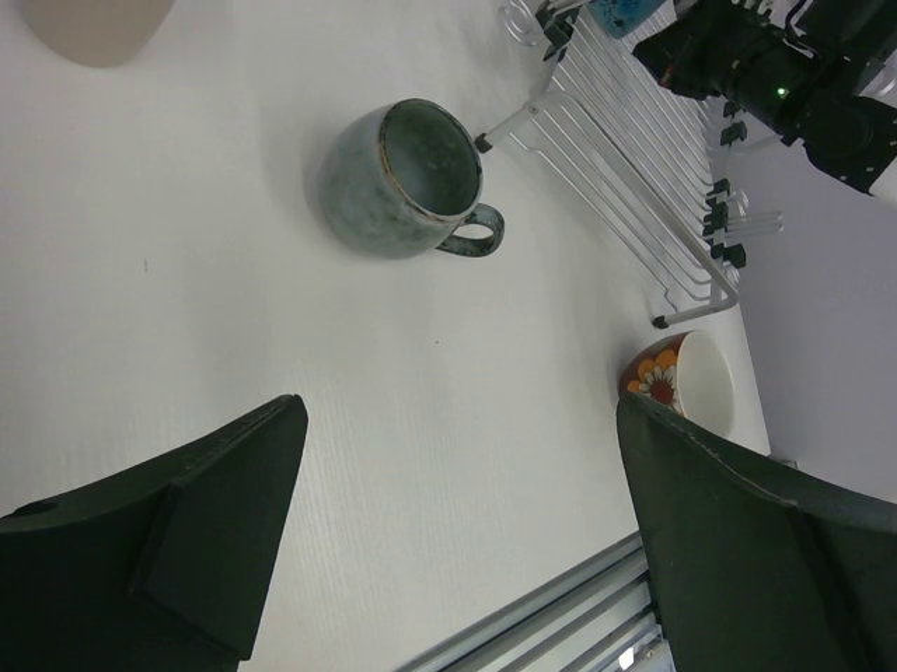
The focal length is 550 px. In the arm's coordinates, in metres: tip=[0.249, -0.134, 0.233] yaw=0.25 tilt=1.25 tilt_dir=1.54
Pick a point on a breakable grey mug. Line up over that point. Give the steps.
Breakable grey mug: at (384, 213)
Where the gripper would land: (226, 451)
Offset right in the image ~ 0.055 m
Offset up in the image ~ 0.139 m
Image right, in the arm's axes = (cos(yaw), sin(yaw)) = (cos(0.25), sin(0.25)) = (0.969, 0.247)
Image up, in the arm's axes = (-sin(yaw), cos(yaw)) = (-0.247, 0.969)
Move = offset right * image right + offset up * image up = 0.055 * (0.969, 0.247) + 0.139 * (-0.247, 0.969) = (0.019, 0.148) m
Goal = tip + move = (0.249, -0.134) + (0.019, 0.148) = (0.268, 0.014) m
Distance to move = sqrt(0.019**2 + 0.148**2) = 0.149 m
Lined up before the move (within 0.02 m)? 0.149 >= 0.02, so no
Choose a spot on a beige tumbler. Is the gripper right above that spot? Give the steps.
Beige tumbler: at (101, 34)
Where the gripper would land: (226, 451)
Offset right in the image ~ -0.097 m
Offset up in the image ~ 0.197 m
Image right, in the arm's axes = (cos(yaw), sin(yaw)) = (cos(0.25), sin(0.25)) = (0.969, 0.247)
Image up, in the arm's axes = (-sin(yaw), cos(yaw)) = (-0.247, 0.969)
Move = offset right * image right + offset up * image up = -0.097 * (0.969, 0.247) + 0.197 * (-0.247, 0.969) = (-0.143, 0.167) m
Goal = tip + move = (0.249, -0.134) + (-0.143, 0.167) = (0.106, 0.033) m
Distance to move = sqrt((-0.143)**2 + 0.167**2) = 0.220 m
Lined up (within 0.02 m)? 0.220 >= 0.02, so no
